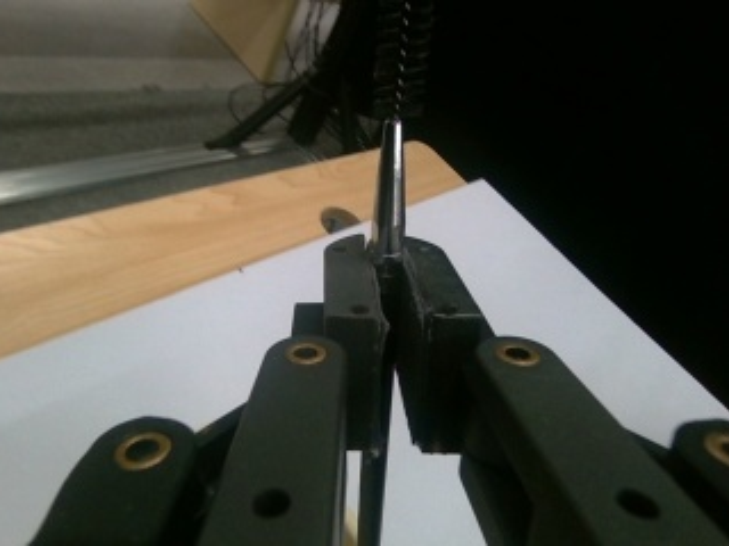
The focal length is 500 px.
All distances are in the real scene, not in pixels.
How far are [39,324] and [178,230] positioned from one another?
0.132m

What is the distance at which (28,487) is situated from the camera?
8.96 inches

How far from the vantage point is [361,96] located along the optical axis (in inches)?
63.47

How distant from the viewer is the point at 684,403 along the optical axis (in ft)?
1.752

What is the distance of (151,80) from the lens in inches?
63.84

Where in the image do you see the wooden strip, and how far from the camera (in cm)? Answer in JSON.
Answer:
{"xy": [76, 283], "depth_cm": 32.6}

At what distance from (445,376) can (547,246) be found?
1.891 ft

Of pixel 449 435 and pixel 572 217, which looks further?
pixel 572 217

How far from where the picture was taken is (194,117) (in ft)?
5.283

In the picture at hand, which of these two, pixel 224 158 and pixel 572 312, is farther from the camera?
pixel 224 158

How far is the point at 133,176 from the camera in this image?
1.314 metres

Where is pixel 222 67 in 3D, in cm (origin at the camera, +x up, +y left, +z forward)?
(79.8, 55.2, 187.4)

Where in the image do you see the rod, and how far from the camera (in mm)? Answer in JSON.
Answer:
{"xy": [390, 194], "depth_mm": 111}

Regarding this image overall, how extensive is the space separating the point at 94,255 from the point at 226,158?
4.198 ft

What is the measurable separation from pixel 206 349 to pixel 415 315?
0.860ft

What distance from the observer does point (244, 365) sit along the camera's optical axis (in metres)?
0.324

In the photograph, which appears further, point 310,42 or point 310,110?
point 310,42

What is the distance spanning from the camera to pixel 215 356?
0.318 metres

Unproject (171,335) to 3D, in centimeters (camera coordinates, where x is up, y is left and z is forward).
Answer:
(-4.1, 12.5, 31.3)
